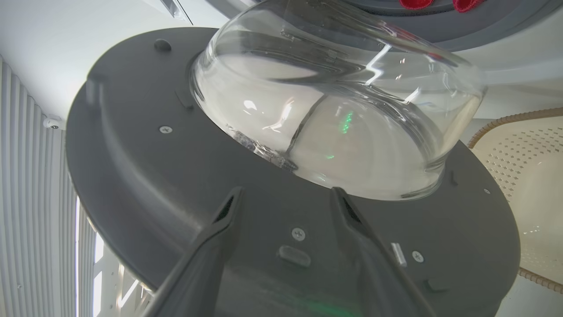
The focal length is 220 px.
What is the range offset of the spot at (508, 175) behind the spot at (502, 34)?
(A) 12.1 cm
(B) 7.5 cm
(A)
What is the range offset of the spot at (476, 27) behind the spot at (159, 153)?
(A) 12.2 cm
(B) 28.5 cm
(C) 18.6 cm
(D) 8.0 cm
(A)
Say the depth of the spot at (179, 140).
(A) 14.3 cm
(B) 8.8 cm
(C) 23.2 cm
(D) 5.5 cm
(A)
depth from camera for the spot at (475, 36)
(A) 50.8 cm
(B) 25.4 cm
(B)
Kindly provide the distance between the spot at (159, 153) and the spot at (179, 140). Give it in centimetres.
1.6 cm.
